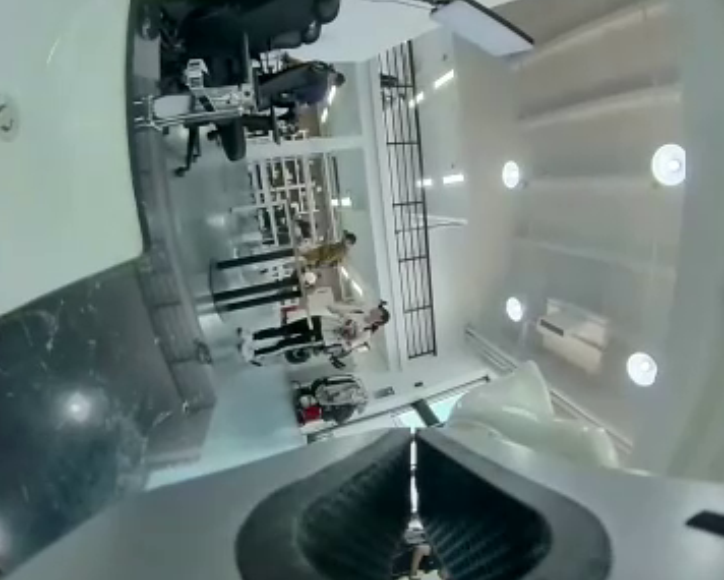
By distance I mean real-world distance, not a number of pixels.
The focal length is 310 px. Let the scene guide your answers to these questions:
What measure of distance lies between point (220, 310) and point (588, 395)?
6.498m

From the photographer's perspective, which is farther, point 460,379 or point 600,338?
point 460,379

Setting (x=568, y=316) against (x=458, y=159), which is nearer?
(x=568, y=316)

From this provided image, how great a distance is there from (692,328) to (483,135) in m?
6.163

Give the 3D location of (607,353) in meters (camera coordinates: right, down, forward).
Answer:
(4.513, 1.252, 4.574)

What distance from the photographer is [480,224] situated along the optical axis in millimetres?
6596

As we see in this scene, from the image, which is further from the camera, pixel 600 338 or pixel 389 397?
pixel 389 397

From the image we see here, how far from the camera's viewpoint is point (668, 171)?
254.7 cm

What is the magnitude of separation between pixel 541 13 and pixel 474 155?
340.6cm

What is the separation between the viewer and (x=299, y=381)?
6.617m

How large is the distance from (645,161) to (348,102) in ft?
18.571

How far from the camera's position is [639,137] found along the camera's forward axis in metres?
3.435

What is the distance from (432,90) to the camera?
5692 millimetres

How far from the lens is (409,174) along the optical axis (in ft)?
20.825

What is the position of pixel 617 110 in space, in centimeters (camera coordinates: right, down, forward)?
(431.1, -312.1, 366.8)

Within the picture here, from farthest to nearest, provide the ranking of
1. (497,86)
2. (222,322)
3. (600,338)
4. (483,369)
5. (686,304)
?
(483,369) → (497,86) → (600,338) → (222,322) → (686,304)

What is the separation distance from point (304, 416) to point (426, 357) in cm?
314.6

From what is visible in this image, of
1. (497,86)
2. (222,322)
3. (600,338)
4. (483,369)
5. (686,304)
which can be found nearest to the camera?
(686,304)

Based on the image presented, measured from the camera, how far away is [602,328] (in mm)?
4418

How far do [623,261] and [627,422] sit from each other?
3.043m

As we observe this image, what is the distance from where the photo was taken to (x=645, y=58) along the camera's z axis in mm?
2842

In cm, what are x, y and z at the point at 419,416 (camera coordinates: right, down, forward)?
(117.7, 269.9, 618.1)

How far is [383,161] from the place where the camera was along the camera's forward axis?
5.976 metres
